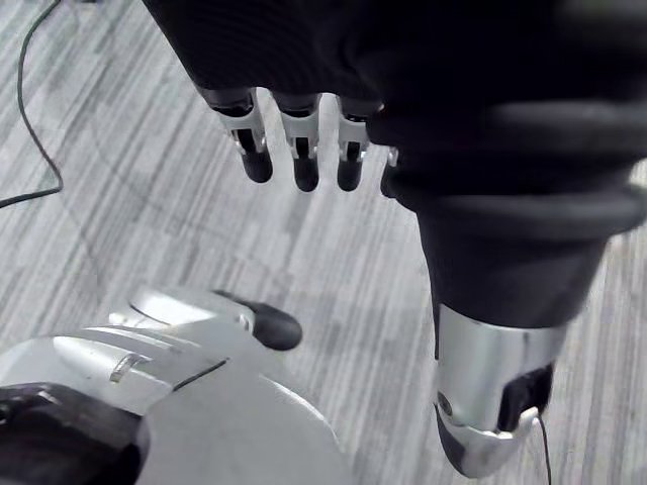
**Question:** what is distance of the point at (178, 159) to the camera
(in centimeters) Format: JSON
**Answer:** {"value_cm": 60.4}

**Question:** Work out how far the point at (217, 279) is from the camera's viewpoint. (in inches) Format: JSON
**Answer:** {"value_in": 22.9}

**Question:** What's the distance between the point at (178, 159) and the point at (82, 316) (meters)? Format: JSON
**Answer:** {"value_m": 0.331}

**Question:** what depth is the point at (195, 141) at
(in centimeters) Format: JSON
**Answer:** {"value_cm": 61.4}

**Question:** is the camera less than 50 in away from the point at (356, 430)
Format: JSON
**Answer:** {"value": true}

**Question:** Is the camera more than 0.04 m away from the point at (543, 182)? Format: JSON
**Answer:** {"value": true}

